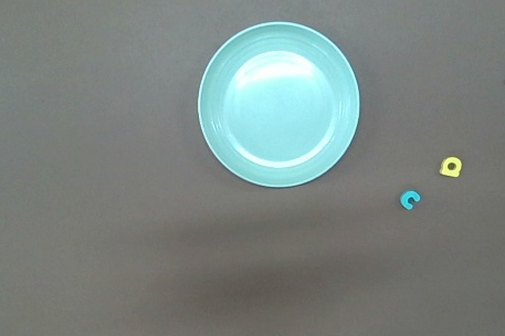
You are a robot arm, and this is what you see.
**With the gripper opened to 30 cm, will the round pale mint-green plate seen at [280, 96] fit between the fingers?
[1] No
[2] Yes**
[2]

